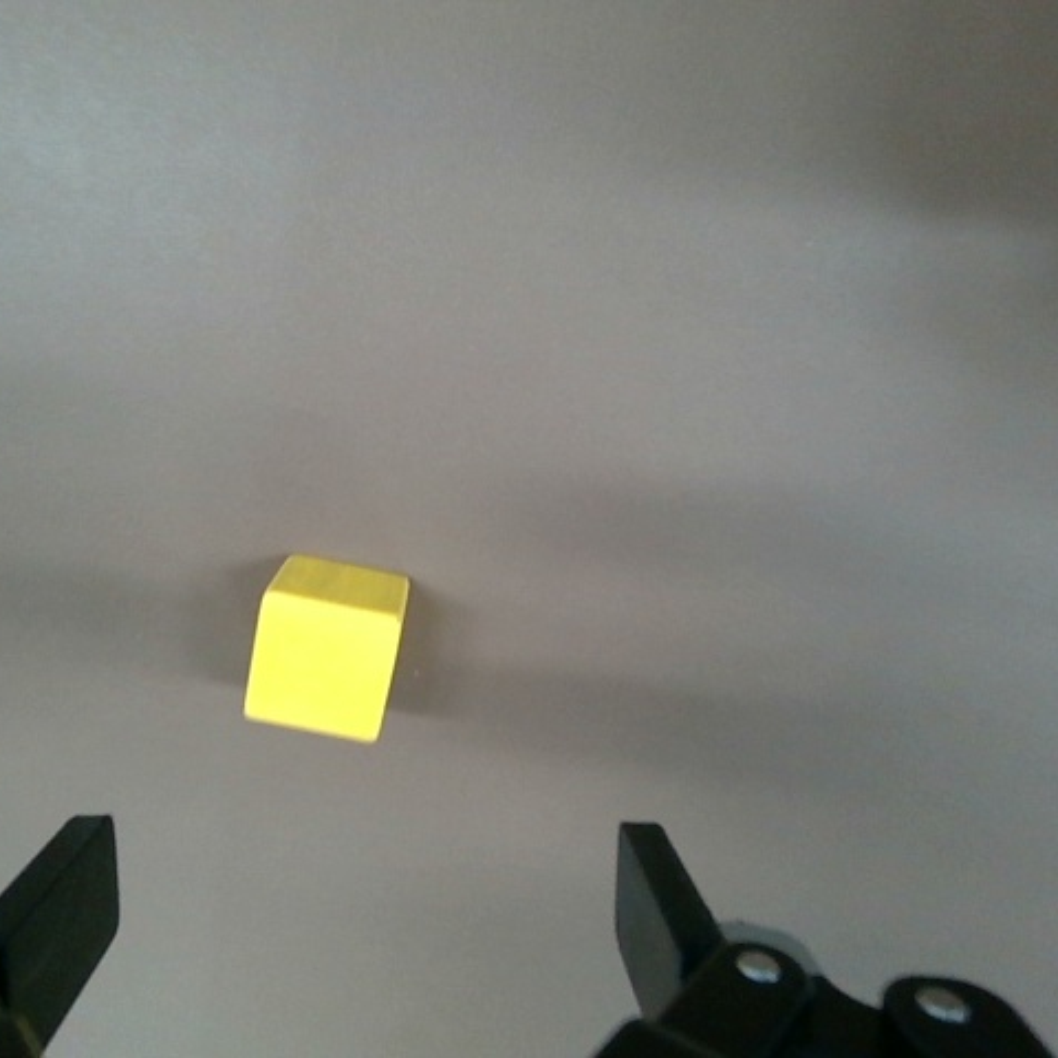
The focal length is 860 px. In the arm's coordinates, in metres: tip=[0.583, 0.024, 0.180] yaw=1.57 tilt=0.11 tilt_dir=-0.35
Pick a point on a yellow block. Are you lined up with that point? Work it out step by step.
Yellow block: at (329, 616)
Where the gripper would land: (415, 589)
Error right in the image ≈ -0.028 m
Error up in the image ≈ 0.000 m
Image right, in the arm's axes = (cos(yaw), sin(yaw)) = (cos(1.57), sin(1.57)) = (0.001, 1.000)
Image up, in the arm's axes = (-sin(yaw), cos(yaw)) = (-1.000, 0.001)
Move = error right × image right + error up × image up = -0.028 × (0.001, 1.000) + 0.000 × (-1.000, 0.001) = (0.000, -0.028) m
Target = tip + move = (0.583, 0.024) + (0.000, -0.028) = (0.583, -0.004) m
Length of the move = √(0.000² + (-0.028)²) = 0.028 m
Lined up (within 0.02 m)? 0.028 ≥ 0.02, so no
